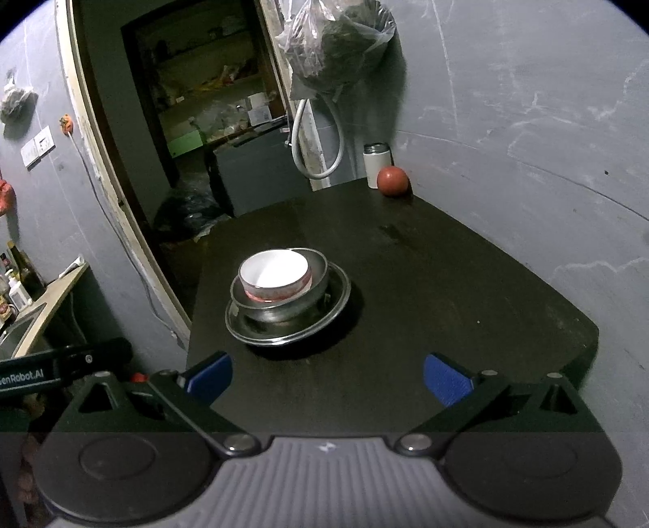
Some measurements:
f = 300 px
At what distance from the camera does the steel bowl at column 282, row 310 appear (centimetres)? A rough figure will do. It's about 34 centimetres away.
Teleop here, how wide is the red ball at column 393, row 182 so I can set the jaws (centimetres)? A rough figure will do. Looks like 7 centimetres.
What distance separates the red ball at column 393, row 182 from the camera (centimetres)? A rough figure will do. Around 64 centimetres.
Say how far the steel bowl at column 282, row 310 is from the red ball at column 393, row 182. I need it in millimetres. Somewhere around 436 millimetres.
